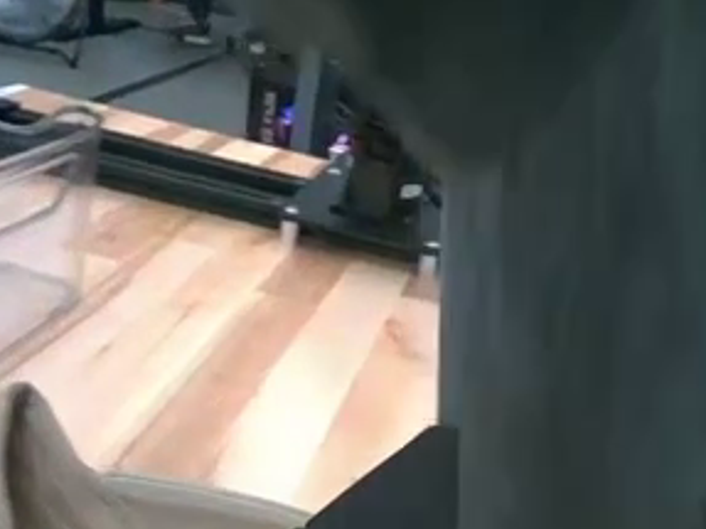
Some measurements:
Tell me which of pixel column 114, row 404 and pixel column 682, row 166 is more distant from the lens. pixel column 114, row 404
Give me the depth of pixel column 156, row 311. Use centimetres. 50.4
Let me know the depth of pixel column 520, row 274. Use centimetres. 8.7
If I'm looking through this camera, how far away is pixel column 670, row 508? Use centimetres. 8.9
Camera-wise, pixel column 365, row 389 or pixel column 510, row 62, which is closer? pixel column 510, row 62
